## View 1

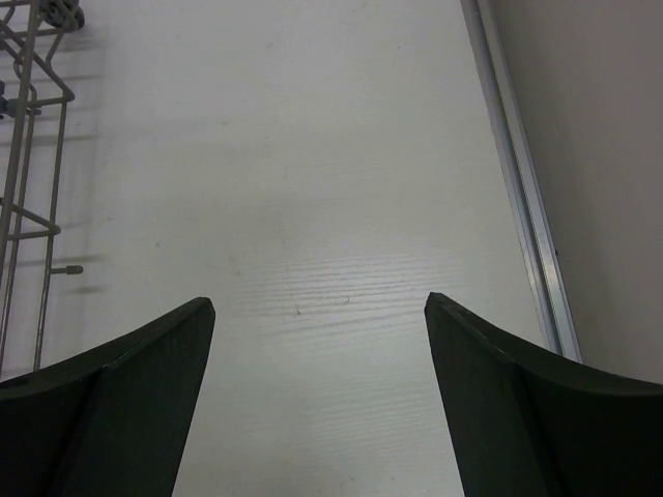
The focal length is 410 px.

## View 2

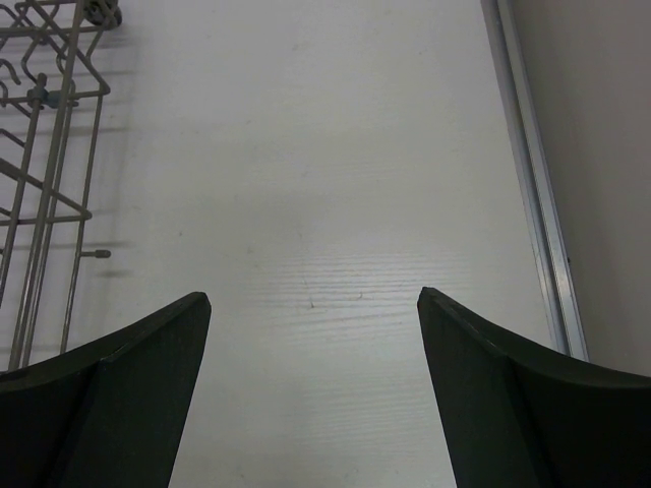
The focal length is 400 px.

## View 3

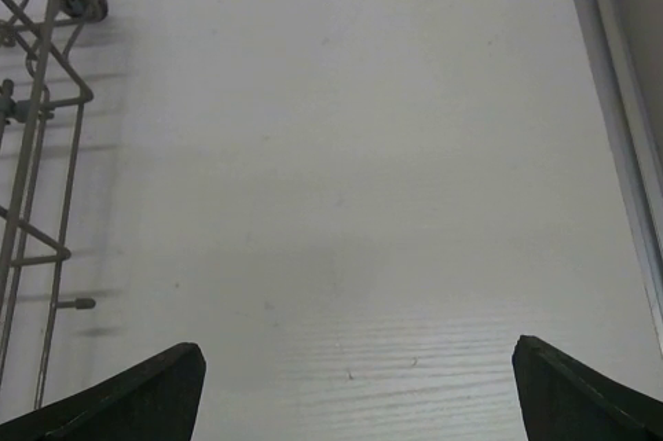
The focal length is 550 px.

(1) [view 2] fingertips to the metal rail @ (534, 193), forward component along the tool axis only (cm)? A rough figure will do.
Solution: 18 cm from the fingertips.
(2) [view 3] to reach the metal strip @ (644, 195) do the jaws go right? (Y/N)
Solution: Y
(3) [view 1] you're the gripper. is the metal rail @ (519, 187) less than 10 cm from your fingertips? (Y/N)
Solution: N
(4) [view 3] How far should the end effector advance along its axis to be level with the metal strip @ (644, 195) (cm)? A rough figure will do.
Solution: Estimated 20 cm.
